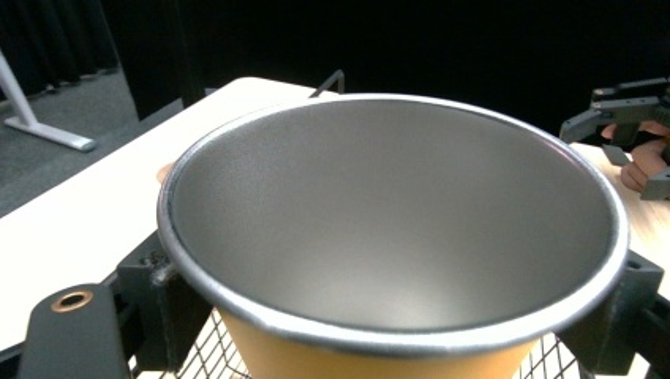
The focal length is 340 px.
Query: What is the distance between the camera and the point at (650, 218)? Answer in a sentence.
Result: The point at (650, 218) sits about 12.7 inches away.
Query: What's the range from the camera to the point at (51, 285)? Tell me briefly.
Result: Around 9.0 inches.
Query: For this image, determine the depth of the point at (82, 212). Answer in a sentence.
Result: The point at (82, 212) sits about 11.1 inches away.
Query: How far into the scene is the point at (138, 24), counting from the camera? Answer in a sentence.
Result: It's about 46.9 inches away.
